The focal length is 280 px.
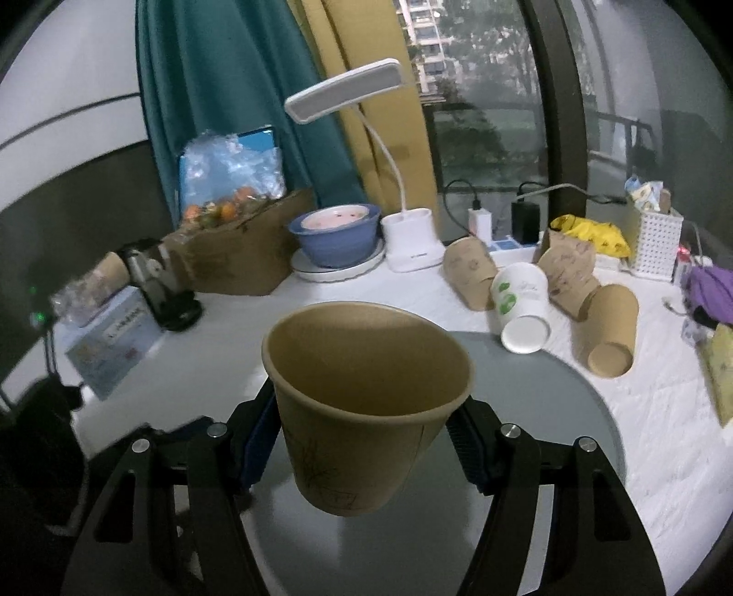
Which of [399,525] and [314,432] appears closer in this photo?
[314,432]

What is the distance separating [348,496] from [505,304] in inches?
9.37

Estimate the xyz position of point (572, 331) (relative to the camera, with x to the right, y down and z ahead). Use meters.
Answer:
(0.247, 0.037, 0.264)

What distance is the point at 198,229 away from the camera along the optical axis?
0.425 m

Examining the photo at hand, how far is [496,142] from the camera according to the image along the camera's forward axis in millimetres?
471

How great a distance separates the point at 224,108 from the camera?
1.554 feet

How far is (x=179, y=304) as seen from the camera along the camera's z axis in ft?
1.382

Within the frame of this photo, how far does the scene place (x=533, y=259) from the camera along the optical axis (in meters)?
0.386

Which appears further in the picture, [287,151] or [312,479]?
[287,151]

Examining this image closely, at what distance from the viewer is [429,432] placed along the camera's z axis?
7.3cm

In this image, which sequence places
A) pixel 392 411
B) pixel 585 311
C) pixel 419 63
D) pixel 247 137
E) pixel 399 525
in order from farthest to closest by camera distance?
pixel 247 137 > pixel 419 63 > pixel 585 311 > pixel 399 525 > pixel 392 411

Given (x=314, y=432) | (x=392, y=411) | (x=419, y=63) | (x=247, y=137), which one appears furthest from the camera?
(x=247, y=137)

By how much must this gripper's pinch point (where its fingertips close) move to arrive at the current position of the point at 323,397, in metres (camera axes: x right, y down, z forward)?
(-0.019, 0.008, -0.005)

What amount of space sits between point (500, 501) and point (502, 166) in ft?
2.010

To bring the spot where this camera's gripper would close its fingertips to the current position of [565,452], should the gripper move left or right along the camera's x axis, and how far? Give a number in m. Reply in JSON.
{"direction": "right", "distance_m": 0.062}

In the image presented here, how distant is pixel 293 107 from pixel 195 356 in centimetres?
36.5

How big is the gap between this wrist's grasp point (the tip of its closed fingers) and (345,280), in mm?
349

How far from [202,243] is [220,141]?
0.232 meters

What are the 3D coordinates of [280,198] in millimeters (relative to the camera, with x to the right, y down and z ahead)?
(-160, -197, 511)

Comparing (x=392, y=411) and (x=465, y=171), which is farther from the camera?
(x=465, y=171)

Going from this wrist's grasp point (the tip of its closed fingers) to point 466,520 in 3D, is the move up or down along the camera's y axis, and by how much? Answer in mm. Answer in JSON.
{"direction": "down", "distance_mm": 114}

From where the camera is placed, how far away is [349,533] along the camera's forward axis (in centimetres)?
14.9

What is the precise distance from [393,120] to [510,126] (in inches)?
10.33

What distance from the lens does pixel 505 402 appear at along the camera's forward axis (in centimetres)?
21.7

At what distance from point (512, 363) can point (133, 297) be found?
21.51 inches

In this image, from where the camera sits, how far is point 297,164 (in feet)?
1.773

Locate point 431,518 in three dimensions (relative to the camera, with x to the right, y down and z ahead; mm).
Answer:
(47, 151, 149)
